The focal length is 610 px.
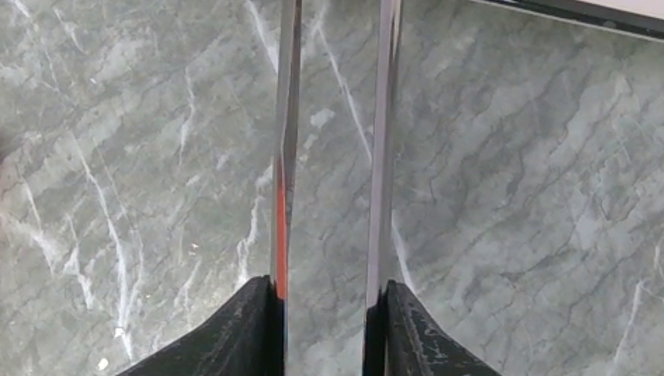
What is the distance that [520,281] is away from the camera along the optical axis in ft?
0.728

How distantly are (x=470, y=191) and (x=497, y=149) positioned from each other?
1.8 cm

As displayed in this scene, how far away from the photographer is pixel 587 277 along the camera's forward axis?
22.1 cm

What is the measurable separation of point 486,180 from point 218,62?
107 millimetres

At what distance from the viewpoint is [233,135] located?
8.80 inches

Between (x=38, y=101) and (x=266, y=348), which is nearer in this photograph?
(x=266, y=348)

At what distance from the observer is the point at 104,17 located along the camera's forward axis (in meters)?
0.224

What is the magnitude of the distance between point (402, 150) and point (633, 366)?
12.0 cm

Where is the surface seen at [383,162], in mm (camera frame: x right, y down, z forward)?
(19, -9, 222)

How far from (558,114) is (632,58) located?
35mm

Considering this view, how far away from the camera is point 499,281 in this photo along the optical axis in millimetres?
222

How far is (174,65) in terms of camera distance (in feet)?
0.734

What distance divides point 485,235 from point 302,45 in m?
0.096

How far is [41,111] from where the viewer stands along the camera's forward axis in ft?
0.737

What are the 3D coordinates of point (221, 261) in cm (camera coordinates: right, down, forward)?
(-4.0, 2.7, 22.4)

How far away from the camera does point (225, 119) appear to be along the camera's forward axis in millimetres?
224

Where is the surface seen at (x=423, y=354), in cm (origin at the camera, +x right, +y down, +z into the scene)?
(1.4, 2.6, 9.3)

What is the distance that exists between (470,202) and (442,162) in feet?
0.060

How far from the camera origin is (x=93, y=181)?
0.224 meters

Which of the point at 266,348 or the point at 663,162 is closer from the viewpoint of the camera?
the point at 266,348
